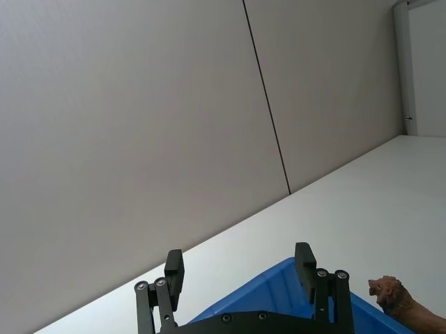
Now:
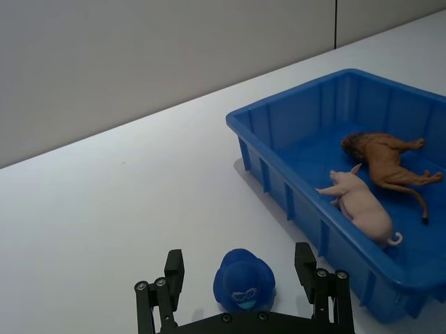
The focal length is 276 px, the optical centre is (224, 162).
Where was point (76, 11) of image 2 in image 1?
[31, 216]
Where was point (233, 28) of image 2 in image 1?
[189, 198]
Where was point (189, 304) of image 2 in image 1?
out of view
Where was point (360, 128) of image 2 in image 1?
hidden
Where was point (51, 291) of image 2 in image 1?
out of view
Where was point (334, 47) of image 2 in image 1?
[289, 193]
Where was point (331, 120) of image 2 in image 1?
[288, 311]
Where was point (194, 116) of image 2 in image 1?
hidden
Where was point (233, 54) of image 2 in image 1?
[193, 219]
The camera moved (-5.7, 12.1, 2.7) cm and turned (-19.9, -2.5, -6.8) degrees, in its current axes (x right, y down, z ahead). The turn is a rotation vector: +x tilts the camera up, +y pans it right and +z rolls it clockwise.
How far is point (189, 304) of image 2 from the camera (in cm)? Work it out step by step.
Match in image 1: out of view, so can't triangulate
Depth by eye ≈ 22.0 cm
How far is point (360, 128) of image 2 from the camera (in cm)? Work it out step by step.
Match in image 1: hidden, so can't triangulate
Depth by eye ≈ 33.8 cm
